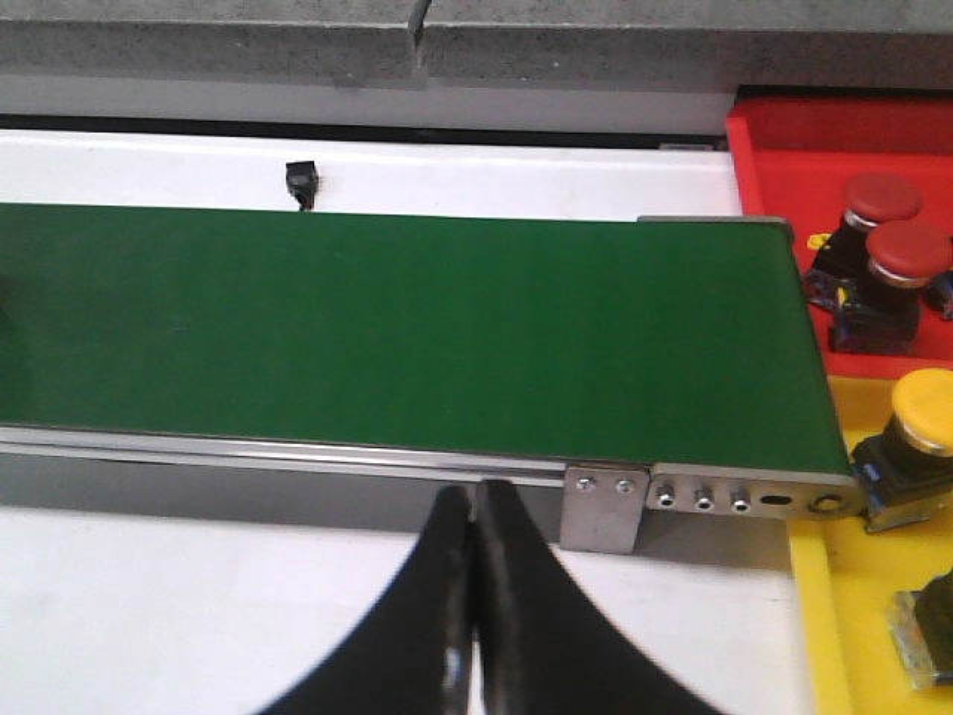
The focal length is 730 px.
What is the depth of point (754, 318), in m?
0.335
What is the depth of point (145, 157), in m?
0.561
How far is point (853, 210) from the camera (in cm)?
37.5
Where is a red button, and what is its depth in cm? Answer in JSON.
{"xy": [879, 197], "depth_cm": 37.2}
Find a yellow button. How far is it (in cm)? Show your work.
Pixel: (925, 391)
Edge pixels: (922, 370), (922, 450)
Span in pixels = 450 - 370 = 80 px
Real span: about 3.4 cm
Distance = focal length * real span / span in pixels = 730 * 3.4 / 80 = 31.0 cm
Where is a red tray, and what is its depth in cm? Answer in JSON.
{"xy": [795, 148], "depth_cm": 52.7}
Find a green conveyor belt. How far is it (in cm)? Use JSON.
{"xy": [554, 338], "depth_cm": 33.1}
